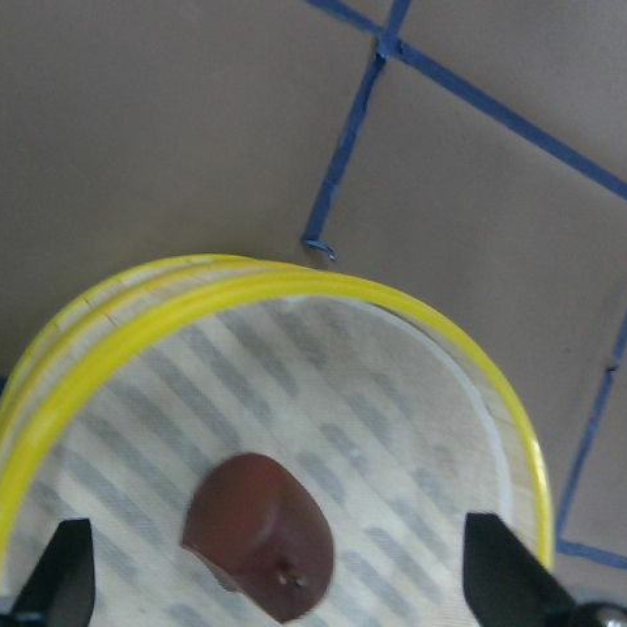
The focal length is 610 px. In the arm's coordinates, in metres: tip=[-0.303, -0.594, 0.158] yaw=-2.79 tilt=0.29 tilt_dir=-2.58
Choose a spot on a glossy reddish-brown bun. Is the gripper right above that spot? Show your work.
Glossy reddish-brown bun: pixel (256, 528)
Where the gripper would land: (204, 453)
Error right in the picture ~ 0.013 m
Error up in the picture ~ -0.022 m
Picture right, in the arm's axes = (cos(yaw), sin(yaw)) = (cos(-2.79), sin(-2.79)) = (-0.939, -0.344)
Picture up, in the arm's axes = (-sin(yaw), cos(yaw)) = (0.344, -0.939)
Move = error right * picture right + error up * picture up = 0.013 * (-0.939, -0.344) + (-0.022) * (0.344, -0.939) = (-0.020, 0.016) m
Target = tip + move = (-0.303, -0.594) + (-0.020, 0.016) = (-0.323, -0.578) m
Distance to move = sqrt((-0.020)**2 + 0.016**2) = 0.026 m
Lined up (within 0.02 m)? 0.026 >= 0.02, so no
